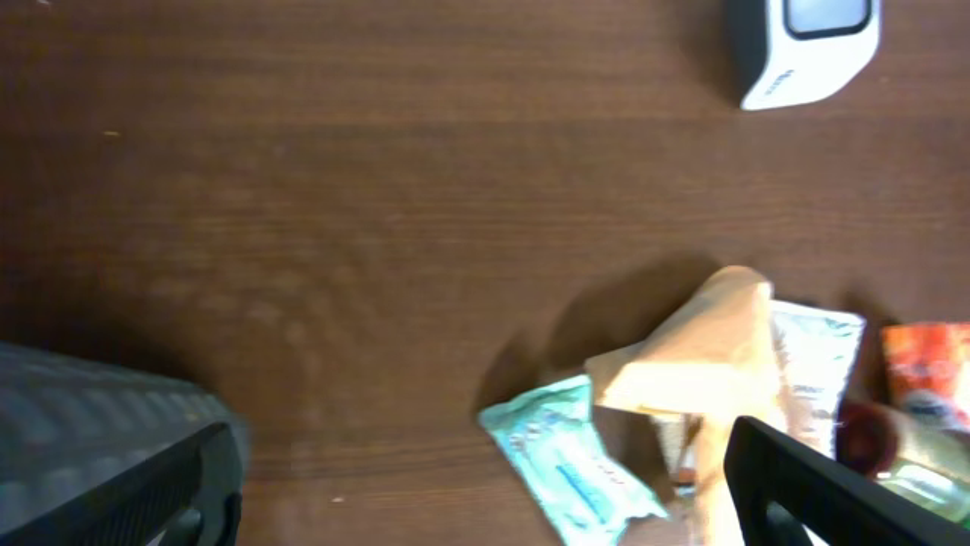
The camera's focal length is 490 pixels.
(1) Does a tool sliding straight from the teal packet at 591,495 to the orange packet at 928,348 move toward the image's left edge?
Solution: no
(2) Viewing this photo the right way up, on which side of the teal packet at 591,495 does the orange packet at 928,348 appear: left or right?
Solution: right
